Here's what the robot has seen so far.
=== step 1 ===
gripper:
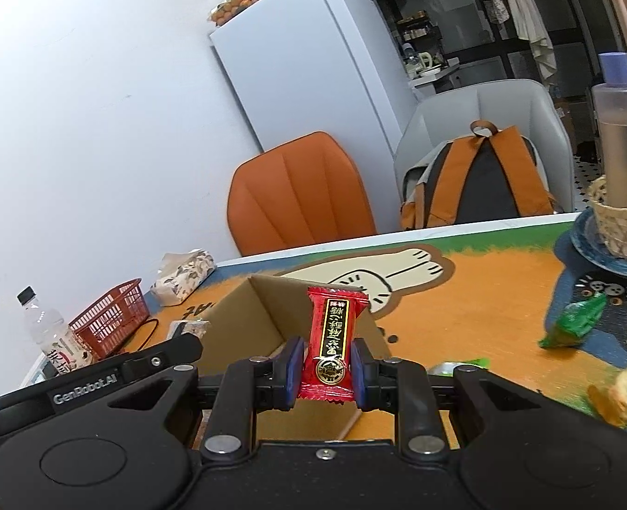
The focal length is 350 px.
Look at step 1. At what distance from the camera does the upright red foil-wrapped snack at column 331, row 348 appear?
approx. 125 millimeters
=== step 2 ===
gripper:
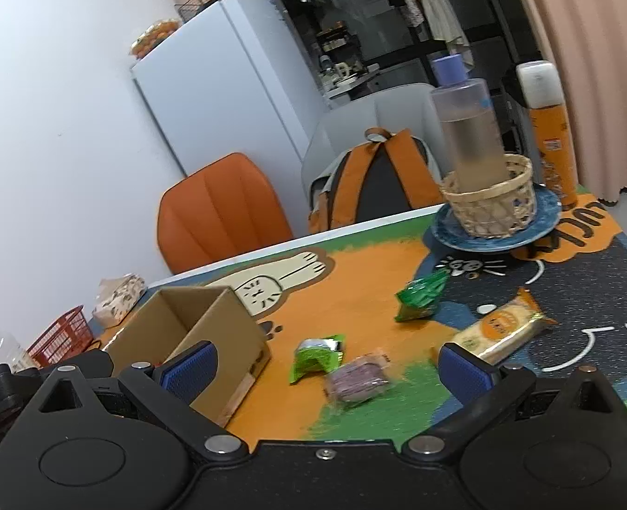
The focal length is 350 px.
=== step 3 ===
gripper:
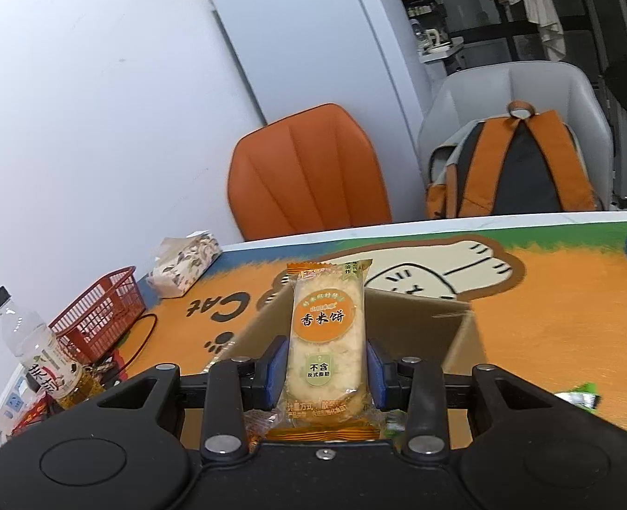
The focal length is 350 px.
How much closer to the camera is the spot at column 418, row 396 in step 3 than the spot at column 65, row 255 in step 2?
783 millimeters
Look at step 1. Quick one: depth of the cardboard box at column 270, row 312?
approx. 391 millimeters
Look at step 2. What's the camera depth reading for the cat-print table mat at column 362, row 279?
approx. 441 millimeters
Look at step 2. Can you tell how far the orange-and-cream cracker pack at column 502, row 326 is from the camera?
approx. 246 millimeters
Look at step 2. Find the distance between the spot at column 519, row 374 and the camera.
approx. 77 millimeters
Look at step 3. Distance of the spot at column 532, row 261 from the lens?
approx. 332 millimeters
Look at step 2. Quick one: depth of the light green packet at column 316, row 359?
approx. 317 millimeters
